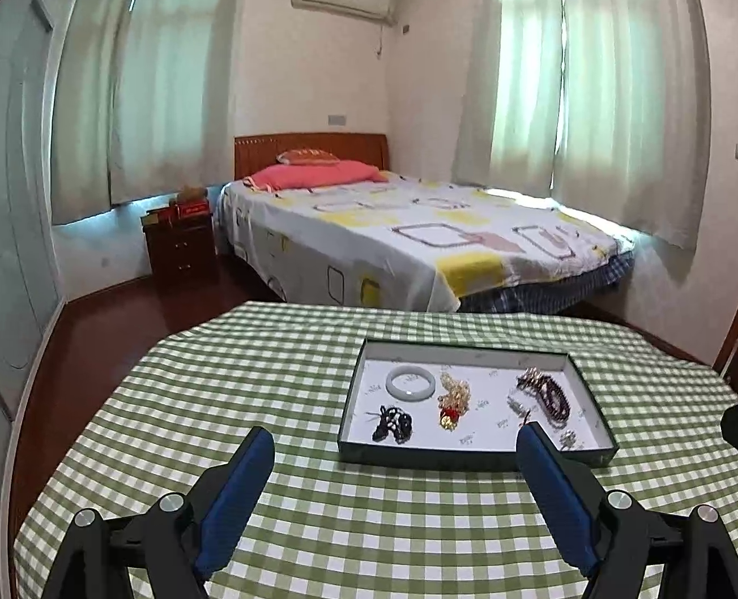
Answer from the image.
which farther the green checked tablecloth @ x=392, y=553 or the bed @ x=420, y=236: the bed
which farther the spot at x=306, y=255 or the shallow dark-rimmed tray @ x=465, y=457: the spot at x=306, y=255
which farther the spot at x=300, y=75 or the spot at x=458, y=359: the spot at x=300, y=75
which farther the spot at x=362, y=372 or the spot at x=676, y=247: the spot at x=676, y=247
